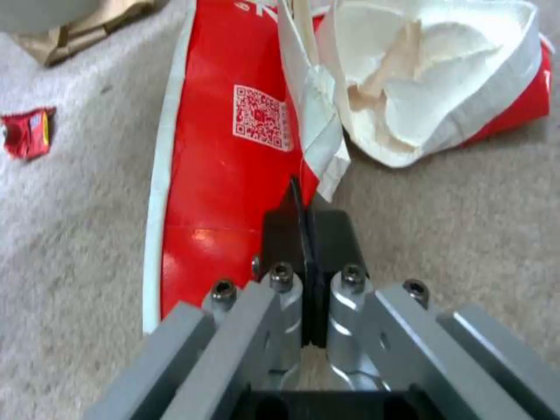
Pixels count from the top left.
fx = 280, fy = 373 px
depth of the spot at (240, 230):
14.1 centimeters
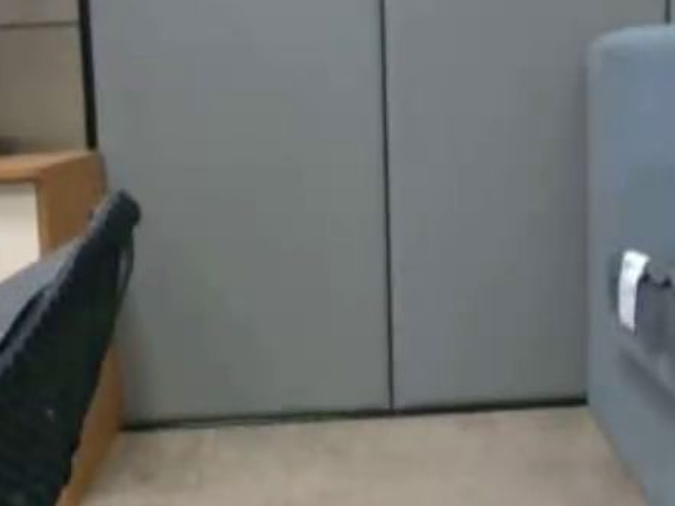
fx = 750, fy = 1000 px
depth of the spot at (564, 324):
146.0 centimeters
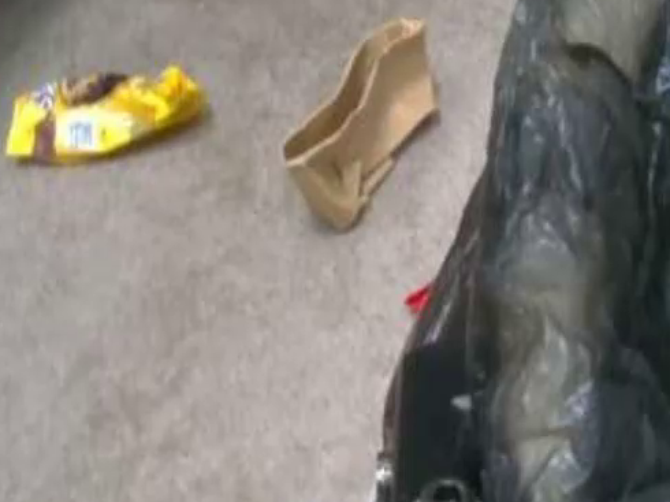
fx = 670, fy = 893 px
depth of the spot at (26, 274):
61.3 centimeters
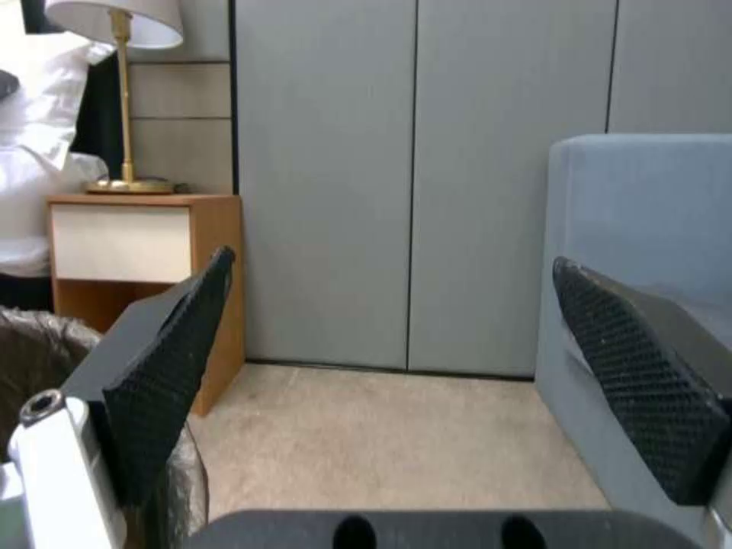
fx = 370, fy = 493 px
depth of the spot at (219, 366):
105.0 centimeters
